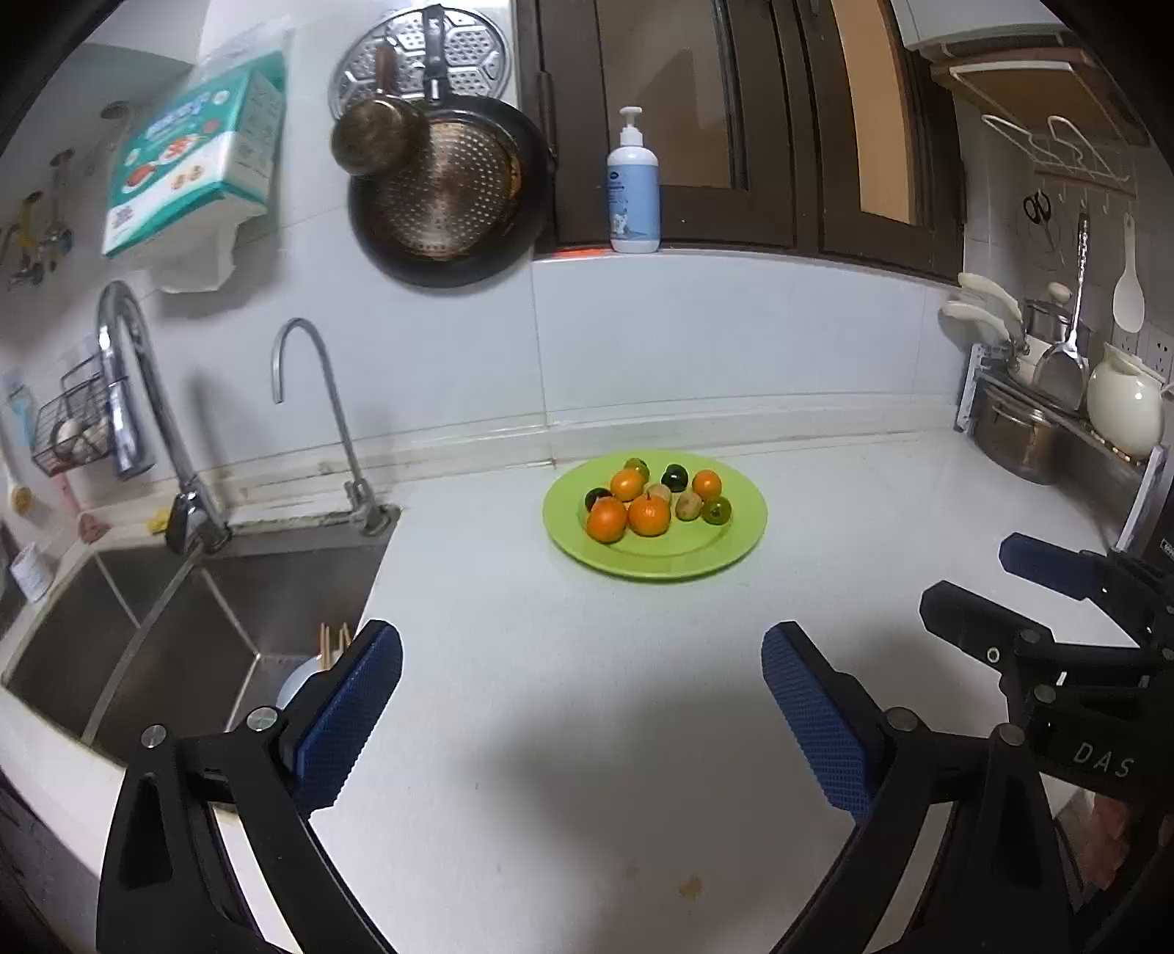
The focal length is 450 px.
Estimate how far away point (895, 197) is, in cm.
46.9
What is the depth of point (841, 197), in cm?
46.9
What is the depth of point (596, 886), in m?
0.169
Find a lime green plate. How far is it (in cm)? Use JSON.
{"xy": [661, 560], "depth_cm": 37.7}
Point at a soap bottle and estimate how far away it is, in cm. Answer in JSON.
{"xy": [633, 191], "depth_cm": 41.8}
